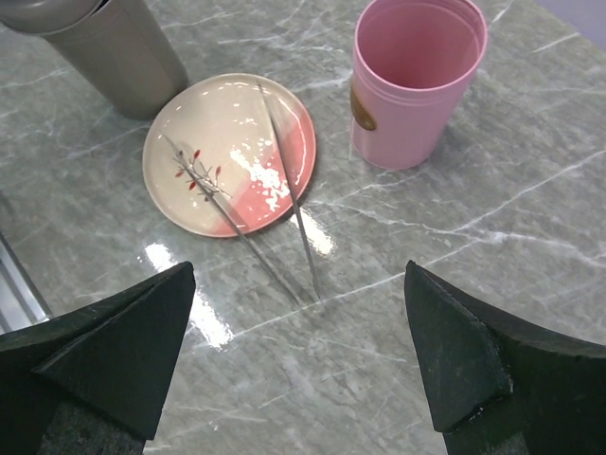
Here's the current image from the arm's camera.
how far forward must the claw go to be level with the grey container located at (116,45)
Roughly 28.6 centimetres

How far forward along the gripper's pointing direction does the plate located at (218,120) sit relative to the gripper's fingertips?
Roughly 31.1 centimetres

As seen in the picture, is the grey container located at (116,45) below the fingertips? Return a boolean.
False

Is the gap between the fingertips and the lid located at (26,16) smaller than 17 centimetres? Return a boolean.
False

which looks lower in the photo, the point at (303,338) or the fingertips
The point at (303,338)

